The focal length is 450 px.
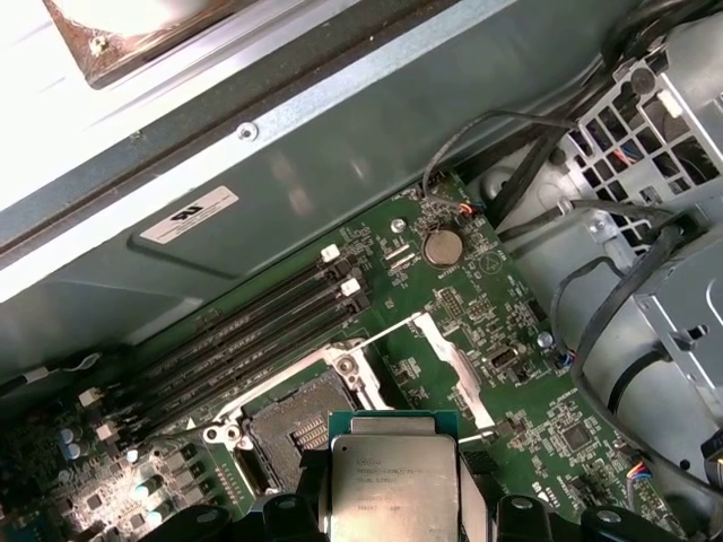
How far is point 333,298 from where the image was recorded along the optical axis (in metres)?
0.242

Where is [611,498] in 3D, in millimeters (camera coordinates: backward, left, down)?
(-232, -131, 116)

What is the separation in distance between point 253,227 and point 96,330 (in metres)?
0.088

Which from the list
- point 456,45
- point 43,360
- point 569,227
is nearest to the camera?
point 456,45

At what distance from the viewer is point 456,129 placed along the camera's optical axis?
8.21 inches

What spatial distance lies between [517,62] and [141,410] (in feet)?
0.821

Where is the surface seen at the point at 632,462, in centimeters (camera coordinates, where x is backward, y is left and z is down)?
(-22.9, -14.0, 9.6)

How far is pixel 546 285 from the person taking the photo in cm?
25.7

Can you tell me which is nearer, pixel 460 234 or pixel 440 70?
pixel 440 70

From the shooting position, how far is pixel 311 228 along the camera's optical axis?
0.232 meters

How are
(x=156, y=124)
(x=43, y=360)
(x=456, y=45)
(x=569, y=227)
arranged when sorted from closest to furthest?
1. (x=156, y=124)
2. (x=456, y=45)
3. (x=43, y=360)
4. (x=569, y=227)

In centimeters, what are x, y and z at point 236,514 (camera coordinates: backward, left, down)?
(-23.9, 6.7, 12.8)

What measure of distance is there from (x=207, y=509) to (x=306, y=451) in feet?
0.164

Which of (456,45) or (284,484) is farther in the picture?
(284,484)

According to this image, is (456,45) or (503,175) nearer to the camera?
(456,45)

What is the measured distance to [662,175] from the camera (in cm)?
19.9

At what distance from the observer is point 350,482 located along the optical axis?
0.487 ft

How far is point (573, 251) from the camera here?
0.259 meters

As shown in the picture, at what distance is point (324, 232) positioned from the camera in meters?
0.246

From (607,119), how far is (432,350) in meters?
0.144

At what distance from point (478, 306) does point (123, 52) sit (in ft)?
0.881

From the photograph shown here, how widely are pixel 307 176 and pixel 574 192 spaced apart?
0.177 m

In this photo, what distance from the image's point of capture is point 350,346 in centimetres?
24.3
